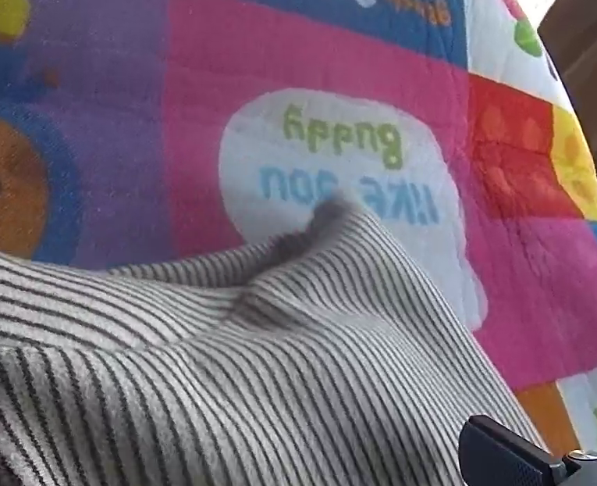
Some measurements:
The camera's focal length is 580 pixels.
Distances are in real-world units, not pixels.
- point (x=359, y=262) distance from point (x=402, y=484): 7 centimeters
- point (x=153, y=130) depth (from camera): 23 centimeters
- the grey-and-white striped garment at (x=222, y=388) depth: 12 centimeters
